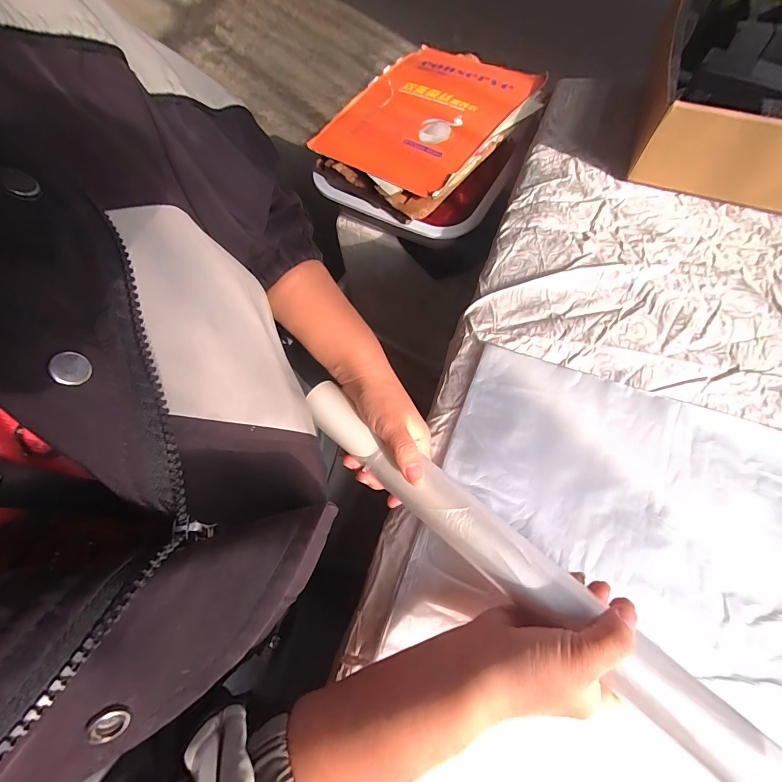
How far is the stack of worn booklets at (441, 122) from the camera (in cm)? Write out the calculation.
Opposite edges: (399, 213), (545, 74)
Physical size ≈ 31.8 cm
Size in pixels = √((545 - 399)² + (213 - 74)²) = 202 px
Focal length ≈ 380 px
Depth = focal length · physical size / size in pixels = 380 · 31.8 / 202 = 59.8 cm
